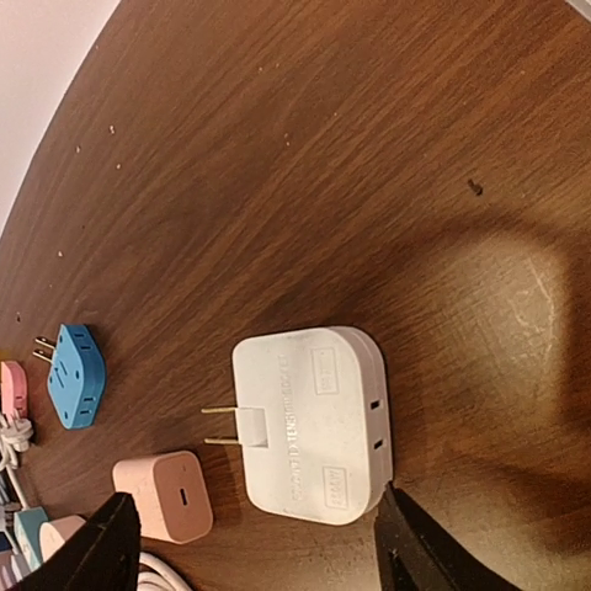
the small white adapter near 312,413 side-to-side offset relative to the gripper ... 0.7 inches right.
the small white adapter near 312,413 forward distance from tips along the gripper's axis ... 1.5 inches.
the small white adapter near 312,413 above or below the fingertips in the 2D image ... Above.
